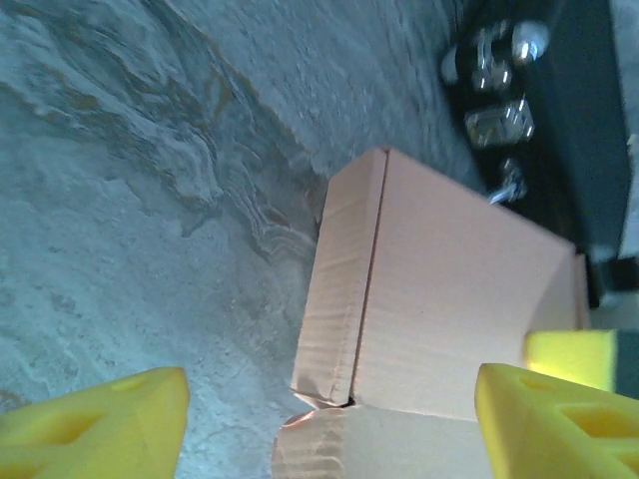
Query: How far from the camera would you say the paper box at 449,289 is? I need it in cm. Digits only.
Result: 16.4
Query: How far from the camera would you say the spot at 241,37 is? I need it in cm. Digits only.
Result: 15.7
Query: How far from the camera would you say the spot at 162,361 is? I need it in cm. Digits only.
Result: 13.7
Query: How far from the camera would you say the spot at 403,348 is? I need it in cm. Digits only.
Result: 14.6
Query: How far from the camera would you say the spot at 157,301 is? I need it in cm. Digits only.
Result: 13.5
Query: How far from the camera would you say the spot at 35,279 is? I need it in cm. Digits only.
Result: 11.1
